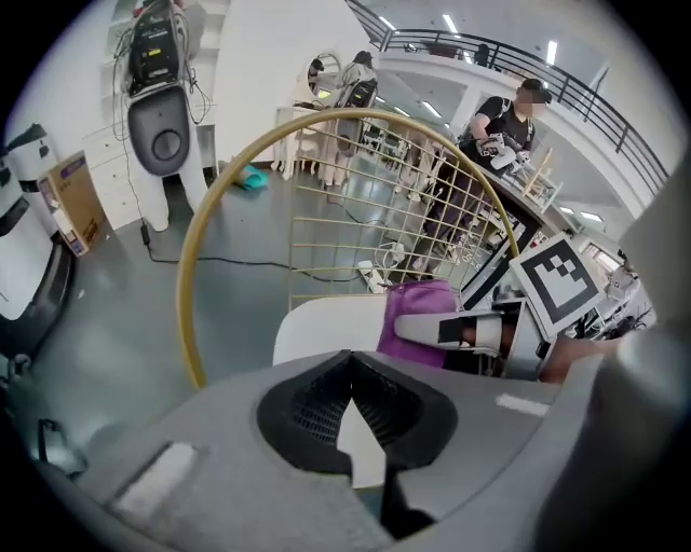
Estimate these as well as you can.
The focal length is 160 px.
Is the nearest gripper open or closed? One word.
Open
Which of these two is further from the camera: the point at x=234, y=143, the point at x=285, y=226?
I think the point at x=234, y=143.
How far is the spot at pixel x=325, y=329 from me, looking through this camera?
8.9 inches from the camera.
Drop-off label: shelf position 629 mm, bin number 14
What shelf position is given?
The shelf position given is 629 mm.
The cloth at pixel x=416, y=303 or the point at x=273, y=247, farther from camera?
Farther: the point at x=273, y=247
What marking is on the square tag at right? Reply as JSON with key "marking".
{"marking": "black and white blocky fiducial pattern"}
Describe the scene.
This is a fisheye view of a bright indoor workspace with a grey floor, robot-like machines and a railed balcony above. A gold round frame with a wire grid stands near the middle, with a purple cloth by it. A person in a dark cap and dark clothes stands in the background on the right.
